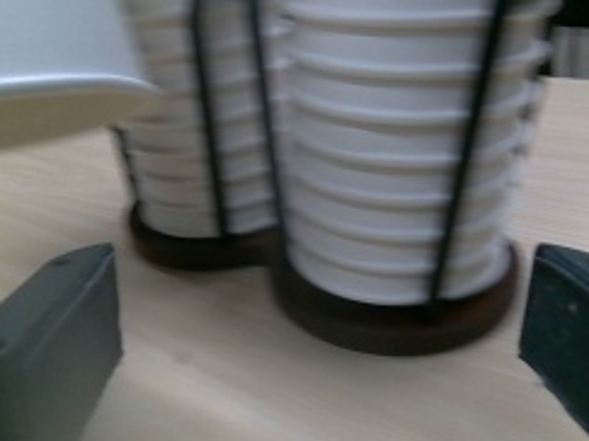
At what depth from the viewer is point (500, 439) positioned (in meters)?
0.159

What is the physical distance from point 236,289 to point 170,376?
0.055 m

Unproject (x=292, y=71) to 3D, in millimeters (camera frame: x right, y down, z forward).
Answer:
(-1, -51, 184)

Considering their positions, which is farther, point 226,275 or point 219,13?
point 226,275

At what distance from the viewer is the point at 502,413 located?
0.552 ft

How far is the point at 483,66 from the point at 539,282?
0.076 m

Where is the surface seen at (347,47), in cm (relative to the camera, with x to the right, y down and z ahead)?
(1.6, -5.2, 16.0)

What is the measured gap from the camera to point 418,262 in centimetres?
18.2

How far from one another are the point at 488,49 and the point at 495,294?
0.096 meters

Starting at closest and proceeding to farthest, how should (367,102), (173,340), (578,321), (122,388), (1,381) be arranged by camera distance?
1. (1,381)
2. (578,321)
3. (367,102)
4. (122,388)
5. (173,340)

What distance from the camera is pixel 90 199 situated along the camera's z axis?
12.90 inches

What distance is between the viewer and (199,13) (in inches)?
7.71

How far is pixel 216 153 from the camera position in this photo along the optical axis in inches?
8.84

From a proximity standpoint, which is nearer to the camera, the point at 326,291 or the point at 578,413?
the point at 578,413

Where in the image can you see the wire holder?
[391,313]

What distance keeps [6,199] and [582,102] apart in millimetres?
434

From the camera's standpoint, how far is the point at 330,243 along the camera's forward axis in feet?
0.624

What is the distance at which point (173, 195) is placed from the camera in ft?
0.794
